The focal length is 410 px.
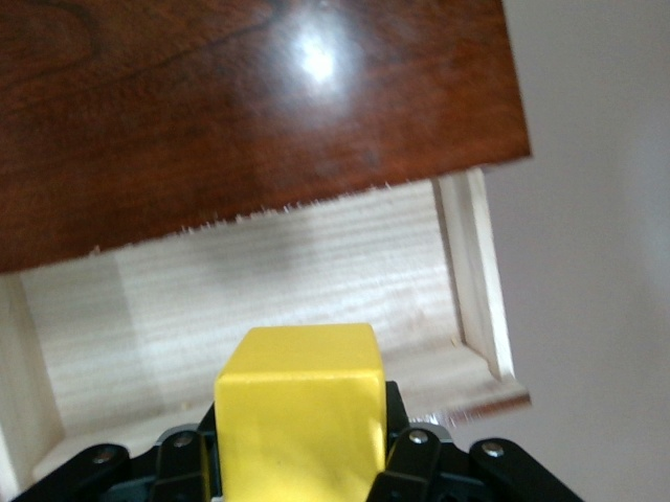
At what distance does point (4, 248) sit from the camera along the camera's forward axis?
19.2 centimetres

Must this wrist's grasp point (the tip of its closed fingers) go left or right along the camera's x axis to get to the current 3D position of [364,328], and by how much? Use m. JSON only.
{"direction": "right", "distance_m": 0.021}

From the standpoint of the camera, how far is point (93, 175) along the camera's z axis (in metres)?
0.193

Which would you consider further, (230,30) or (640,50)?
(640,50)

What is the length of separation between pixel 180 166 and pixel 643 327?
1.661ft

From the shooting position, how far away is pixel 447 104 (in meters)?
0.205

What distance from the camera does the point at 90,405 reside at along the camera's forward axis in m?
0.289

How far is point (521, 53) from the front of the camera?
401mm

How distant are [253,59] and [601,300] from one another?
1.445 feet

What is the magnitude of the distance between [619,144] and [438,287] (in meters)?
0.279

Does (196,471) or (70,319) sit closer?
(196,471)

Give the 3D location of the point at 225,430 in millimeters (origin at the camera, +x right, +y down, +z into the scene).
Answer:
(-33, 52, 118)

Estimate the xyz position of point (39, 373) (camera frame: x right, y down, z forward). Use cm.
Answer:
(-20.6, 8.4, 27.8)

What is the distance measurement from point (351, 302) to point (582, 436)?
1.135 feet

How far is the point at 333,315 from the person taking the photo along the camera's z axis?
0.301m

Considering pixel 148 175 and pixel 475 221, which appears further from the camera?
pixel 475 221

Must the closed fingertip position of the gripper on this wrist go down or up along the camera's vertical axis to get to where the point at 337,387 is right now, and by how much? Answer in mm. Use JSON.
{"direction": "up", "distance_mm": 21}

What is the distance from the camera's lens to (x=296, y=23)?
19.0 centimetres

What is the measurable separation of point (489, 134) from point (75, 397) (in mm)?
324

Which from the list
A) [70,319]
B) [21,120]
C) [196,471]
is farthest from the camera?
[70,319]

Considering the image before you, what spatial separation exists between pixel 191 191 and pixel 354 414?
13.6 centimetres

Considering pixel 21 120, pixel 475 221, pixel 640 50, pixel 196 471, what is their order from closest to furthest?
1. pixel 196 471
2. pixel 21 120
3. pixel 475 221
4. pixel 640 50

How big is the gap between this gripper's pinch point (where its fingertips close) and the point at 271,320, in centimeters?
13.9

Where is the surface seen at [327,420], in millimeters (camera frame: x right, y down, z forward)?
(-3, 48, 116)

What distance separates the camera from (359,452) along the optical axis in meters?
0.116

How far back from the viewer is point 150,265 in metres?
0.286

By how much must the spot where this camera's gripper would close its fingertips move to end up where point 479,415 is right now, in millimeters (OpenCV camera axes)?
(97, 40, 81)
